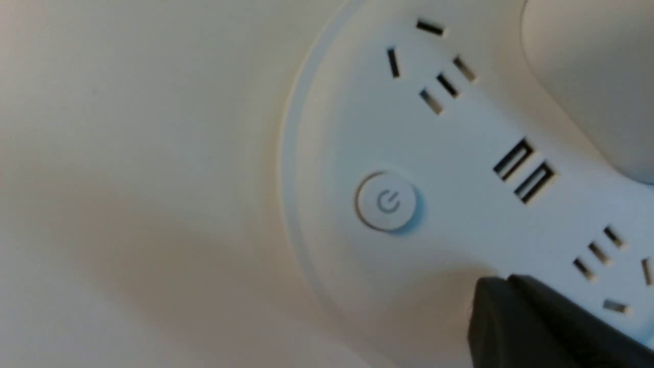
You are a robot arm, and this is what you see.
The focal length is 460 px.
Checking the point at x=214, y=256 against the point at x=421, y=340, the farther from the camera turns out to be the point at x=214, y=256.
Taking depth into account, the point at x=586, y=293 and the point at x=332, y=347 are 75 millimeters apart.
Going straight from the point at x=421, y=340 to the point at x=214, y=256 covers 66 millimeters.
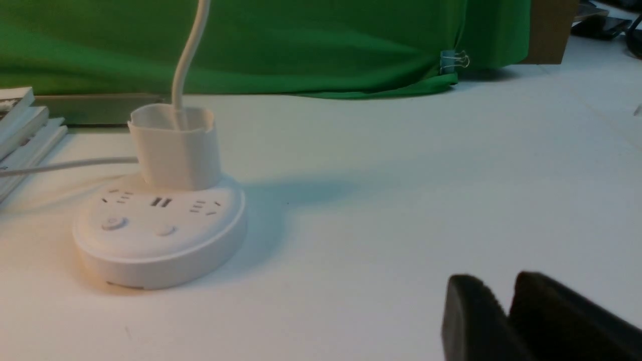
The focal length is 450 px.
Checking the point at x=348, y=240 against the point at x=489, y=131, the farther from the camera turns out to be the point at x=489, y=131.
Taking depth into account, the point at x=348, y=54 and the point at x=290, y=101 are 102 millimeters apart.
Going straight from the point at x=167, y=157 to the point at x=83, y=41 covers 342 millimeters.
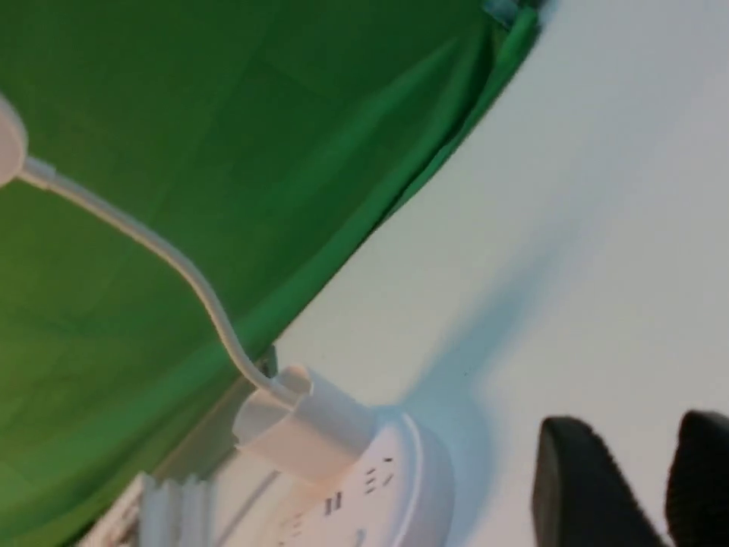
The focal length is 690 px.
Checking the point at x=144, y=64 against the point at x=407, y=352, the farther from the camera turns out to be the point at x=144, y=64.
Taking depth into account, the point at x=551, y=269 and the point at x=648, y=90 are 137 millimeters apart.
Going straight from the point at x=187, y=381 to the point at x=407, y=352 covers 285 millimeters.
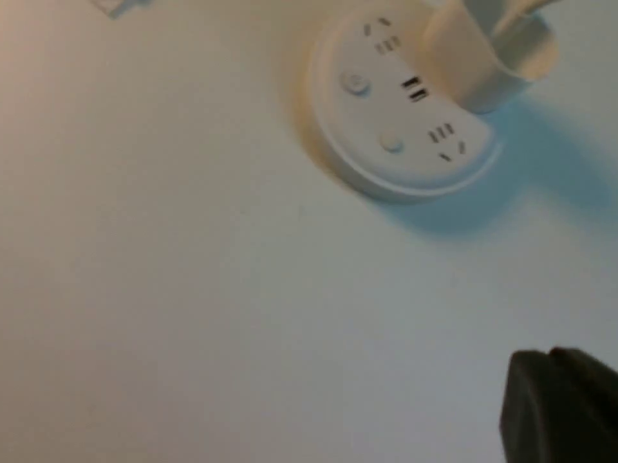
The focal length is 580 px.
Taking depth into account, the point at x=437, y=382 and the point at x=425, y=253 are 84 millimeters apart.
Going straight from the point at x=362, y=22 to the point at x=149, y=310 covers 220 millimeters.
